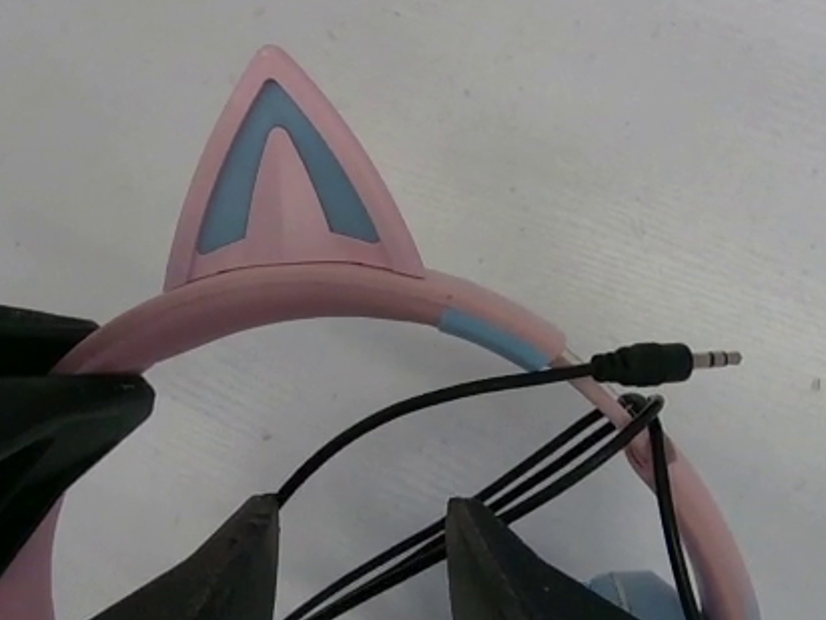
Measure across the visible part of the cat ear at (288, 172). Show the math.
Real span ~ 4.0 cm
Endpoints: (282, 50), (293, 264)
Span in pixels = sqrt((293 - 282)**2 + (264 - 50)**2) = 214 px
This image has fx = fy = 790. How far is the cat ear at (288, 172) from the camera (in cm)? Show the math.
Distance from the camera = focal length * real span / span in pixels = 790 * 4.0 / 214 = 14.8 cm
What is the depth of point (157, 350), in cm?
16.4
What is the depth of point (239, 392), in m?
0.345
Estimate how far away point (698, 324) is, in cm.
30.5
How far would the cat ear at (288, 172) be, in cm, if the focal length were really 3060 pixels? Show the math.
Distance from the camera = focal length * real span / span in pixels = 3060 * 4.0 / 214 = 57.2 cm
